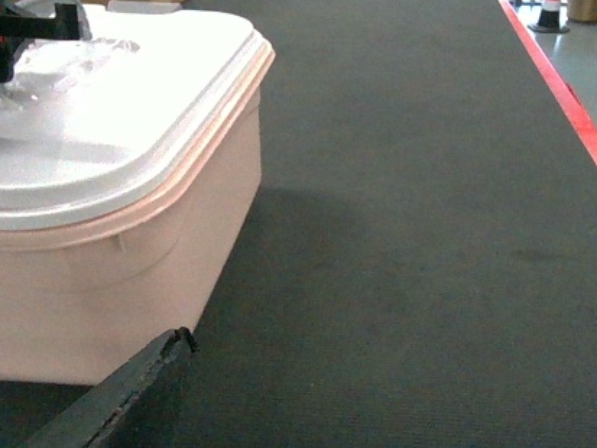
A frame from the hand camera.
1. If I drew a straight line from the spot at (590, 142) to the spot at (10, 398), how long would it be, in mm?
approx 640 millimetres
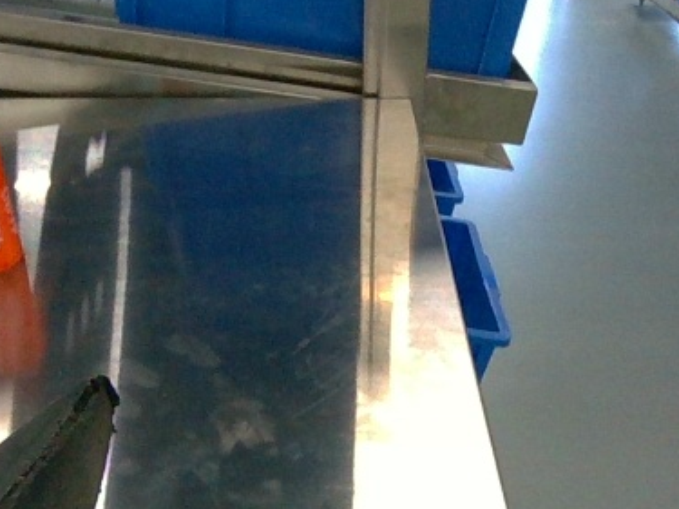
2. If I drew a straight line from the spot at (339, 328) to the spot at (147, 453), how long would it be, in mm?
approx 131 millimetres
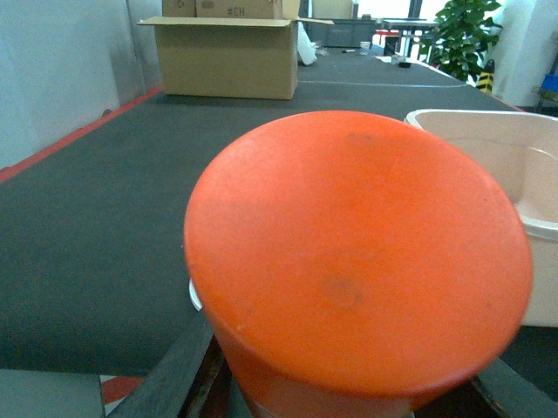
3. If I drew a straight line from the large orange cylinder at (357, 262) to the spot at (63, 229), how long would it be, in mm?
approx 573 millimetres
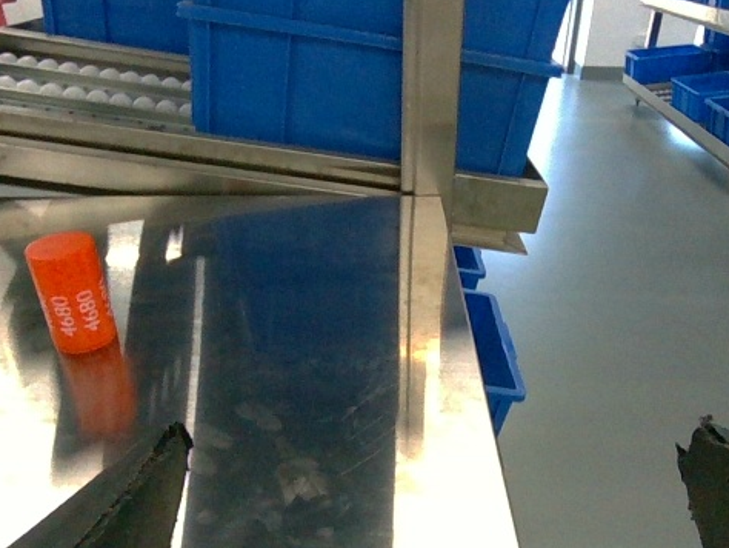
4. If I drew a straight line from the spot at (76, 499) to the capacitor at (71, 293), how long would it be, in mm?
approx 405 millimetres
